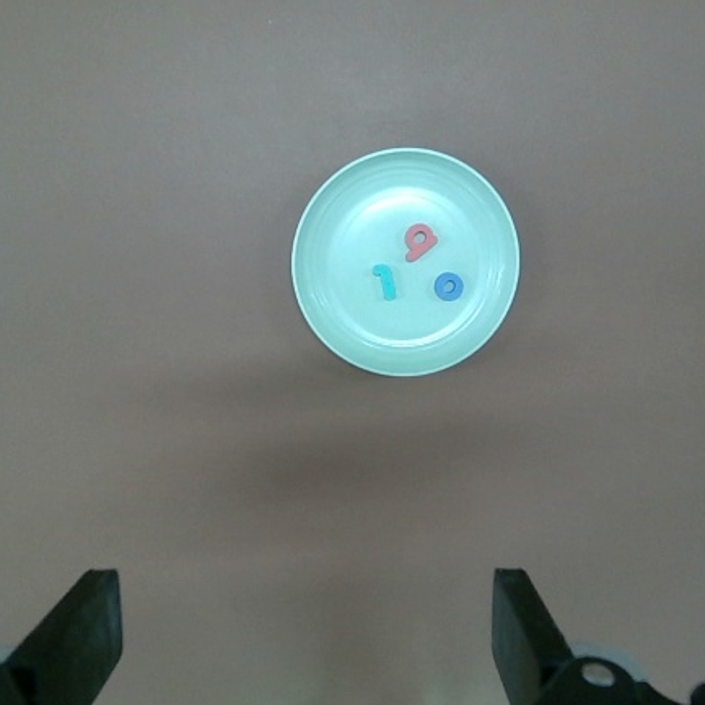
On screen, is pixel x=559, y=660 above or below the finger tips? below
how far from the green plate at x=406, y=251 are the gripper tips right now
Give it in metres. 0.430 m
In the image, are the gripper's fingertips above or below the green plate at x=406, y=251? below
